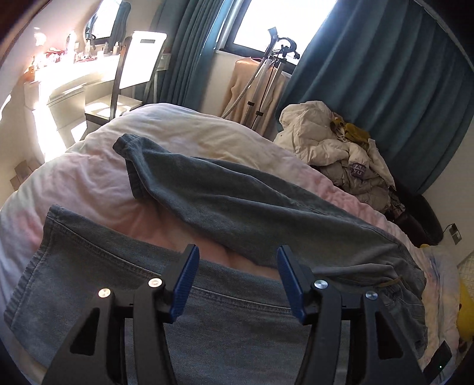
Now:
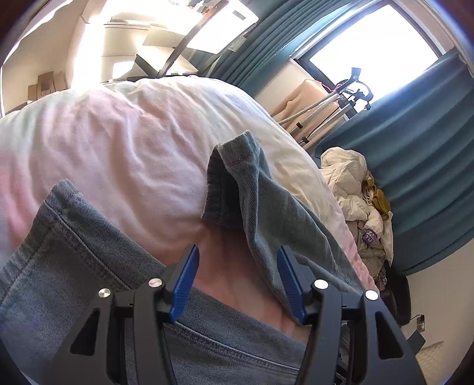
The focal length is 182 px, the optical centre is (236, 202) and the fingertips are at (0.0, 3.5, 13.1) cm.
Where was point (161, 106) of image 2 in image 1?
[99, 147]
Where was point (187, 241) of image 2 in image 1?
[130, 215]
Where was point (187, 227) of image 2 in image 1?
[128, 207]
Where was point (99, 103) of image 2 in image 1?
[63, 163]
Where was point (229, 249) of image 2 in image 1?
[161, 211]
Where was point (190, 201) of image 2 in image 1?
[127, 192]
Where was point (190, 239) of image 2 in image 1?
[132, 212]
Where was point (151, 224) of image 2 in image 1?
[106, 213]
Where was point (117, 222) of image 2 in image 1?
[87, 218]
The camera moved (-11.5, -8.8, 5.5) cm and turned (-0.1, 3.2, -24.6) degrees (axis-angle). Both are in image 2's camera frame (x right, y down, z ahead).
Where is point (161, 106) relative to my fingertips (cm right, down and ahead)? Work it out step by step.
Same point in image 1: (99, 147)
Lens distortion: too large to triangulate
Depth ~ 20.4 cm
Right of the camera ~ -10.0 cm
Down from the camera ~ -12.8 cm
Offset = (right, down, depth) - fingertips = (-10.0, -12.8, 20.4) - (0.0, 3.5, 13.1) = (-10.0, -16.3, 7.3) cm
Between the fingers? no
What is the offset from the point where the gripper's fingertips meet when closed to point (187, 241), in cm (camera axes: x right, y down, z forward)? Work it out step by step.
Same point in image 1: (130, 215)
Lens distortion: too large to triangulate
Depth ~ 16.7 cm
Right of the camera ~ -4.7 cm
Down from the camera ~ 3.8 cm
Offset = (right, down, depth) - fingertips = (-4.7, 3.8, 16.7) - (0.0, 3.5, 13.1) = (-4.7, 0.3, 3.6) cm
Between the fingers? no
